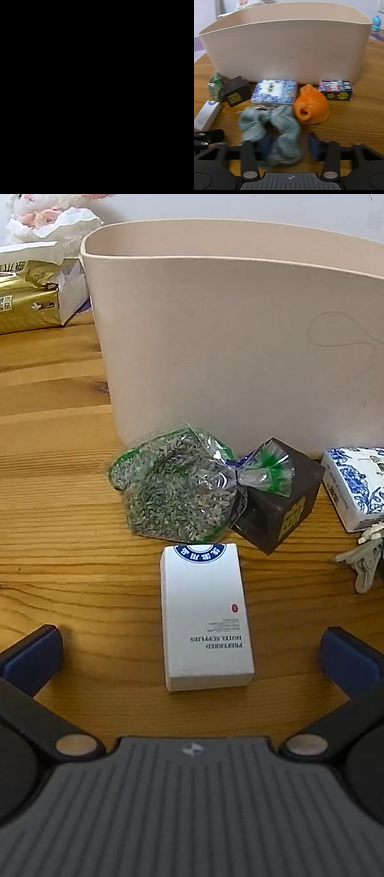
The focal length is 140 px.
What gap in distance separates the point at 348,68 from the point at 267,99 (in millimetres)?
126

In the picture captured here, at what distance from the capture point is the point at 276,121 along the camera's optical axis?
0.13 meters

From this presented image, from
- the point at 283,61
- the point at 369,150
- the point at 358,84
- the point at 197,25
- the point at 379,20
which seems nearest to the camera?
the point at 369,150

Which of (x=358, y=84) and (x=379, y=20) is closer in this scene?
(x=358, y=84)

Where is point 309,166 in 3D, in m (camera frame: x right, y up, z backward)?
(0.023, -0.080, -0.137)

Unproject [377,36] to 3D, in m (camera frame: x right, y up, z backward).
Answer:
(0.329, 0.228, -0.400)

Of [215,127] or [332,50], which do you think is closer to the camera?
[332,50]

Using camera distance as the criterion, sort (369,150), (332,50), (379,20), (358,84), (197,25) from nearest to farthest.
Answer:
1. (369,150)
2. (332,50)
3. (358,84)
4. (379,20)
5. (197,25)

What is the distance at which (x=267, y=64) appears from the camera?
196 mm

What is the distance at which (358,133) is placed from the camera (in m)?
0.16

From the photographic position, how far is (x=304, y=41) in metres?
0.16

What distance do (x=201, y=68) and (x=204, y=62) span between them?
38 millimetres

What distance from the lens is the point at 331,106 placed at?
0.637ft

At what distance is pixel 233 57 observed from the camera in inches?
7.67

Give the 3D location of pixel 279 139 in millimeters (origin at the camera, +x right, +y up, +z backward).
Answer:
(-10, -44, -130)

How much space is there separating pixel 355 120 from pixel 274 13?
308 mm

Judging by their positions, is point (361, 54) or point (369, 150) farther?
point (361, 54)

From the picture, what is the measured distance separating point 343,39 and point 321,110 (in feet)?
0.30

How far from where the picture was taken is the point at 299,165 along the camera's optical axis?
0.458 feet

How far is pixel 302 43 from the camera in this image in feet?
0.53

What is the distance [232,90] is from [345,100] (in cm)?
17.5

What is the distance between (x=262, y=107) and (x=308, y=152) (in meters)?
0.09

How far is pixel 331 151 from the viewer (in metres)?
0.08
